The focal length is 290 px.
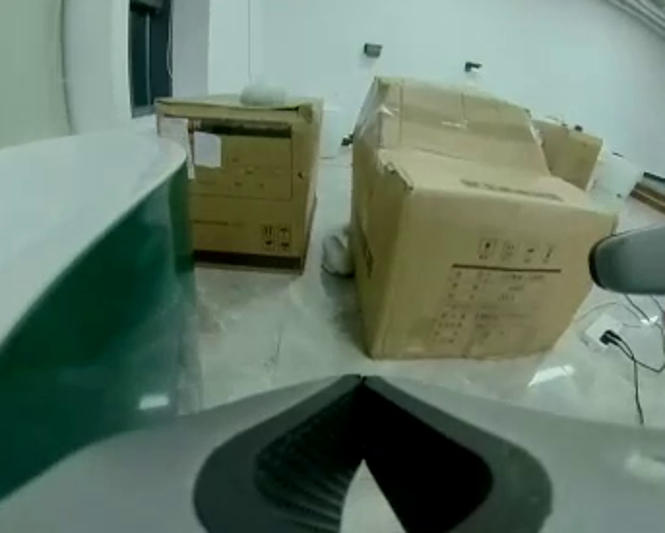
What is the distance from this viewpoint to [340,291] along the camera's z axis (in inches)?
36.59

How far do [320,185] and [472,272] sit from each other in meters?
1.42

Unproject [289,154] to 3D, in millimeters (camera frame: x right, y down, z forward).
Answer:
(-118, -300, 747)

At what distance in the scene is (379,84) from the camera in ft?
2.75

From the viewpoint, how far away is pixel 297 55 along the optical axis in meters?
2.36

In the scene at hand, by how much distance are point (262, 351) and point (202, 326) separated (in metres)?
0.19

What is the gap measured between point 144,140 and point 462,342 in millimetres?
762

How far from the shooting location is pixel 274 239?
3.001ft

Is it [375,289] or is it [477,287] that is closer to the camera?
[477,287]

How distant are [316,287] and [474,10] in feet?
10.36

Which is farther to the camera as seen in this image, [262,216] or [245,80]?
[245,80]

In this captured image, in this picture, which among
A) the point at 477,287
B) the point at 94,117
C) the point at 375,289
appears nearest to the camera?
the point at 477,287

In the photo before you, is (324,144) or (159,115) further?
(324,144)

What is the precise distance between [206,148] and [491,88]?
3.09 metres

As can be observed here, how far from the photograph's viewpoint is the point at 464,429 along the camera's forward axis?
6.7cm

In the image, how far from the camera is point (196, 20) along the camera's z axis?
3.850 ft

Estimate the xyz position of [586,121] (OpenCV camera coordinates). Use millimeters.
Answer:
(3126, -1734, 2582)

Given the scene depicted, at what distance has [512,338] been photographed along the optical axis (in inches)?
26.40

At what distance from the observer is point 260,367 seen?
67.4 centimetres

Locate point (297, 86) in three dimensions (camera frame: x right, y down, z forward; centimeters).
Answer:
(-36.6, -174.0, 252.5)

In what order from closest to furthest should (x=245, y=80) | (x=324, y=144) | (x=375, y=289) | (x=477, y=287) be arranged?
1. (x=477, y=287)
2. (x=375, y=289)
3. (x=245, y=80)
4. (x=324, y=144)

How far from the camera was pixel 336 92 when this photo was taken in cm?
256.9

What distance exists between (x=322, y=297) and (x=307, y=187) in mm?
336
